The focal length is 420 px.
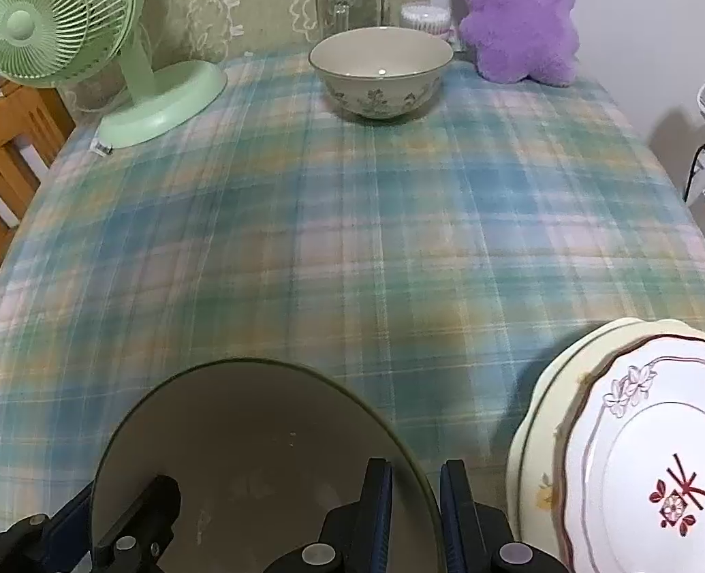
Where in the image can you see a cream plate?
(542, 418)

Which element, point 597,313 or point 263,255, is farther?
point 263,255

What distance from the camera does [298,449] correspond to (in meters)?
0.139

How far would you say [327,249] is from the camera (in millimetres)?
298

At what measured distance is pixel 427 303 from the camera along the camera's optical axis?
0.872ft

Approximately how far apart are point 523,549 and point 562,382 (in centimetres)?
14.2

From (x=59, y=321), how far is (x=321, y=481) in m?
0.288

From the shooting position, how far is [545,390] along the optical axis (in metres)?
0.190

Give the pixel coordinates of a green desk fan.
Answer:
[69,30]

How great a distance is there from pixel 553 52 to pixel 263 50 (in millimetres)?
372

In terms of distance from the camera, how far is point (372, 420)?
0.387 feet

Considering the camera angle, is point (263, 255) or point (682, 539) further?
point (263, 255)

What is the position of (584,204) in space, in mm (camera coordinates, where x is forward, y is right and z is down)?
(310, 189, -76)

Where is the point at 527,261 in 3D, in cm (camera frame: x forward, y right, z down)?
(27.9, 12.2, -2.1)

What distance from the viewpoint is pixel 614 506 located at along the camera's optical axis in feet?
0.523

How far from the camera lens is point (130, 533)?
0.109m

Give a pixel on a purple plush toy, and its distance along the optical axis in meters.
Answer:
(515, 13), 0.368 meters

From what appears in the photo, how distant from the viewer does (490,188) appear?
1.059 ft

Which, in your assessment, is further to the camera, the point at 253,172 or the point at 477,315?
the point at 253,172

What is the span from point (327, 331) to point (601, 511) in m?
0.187
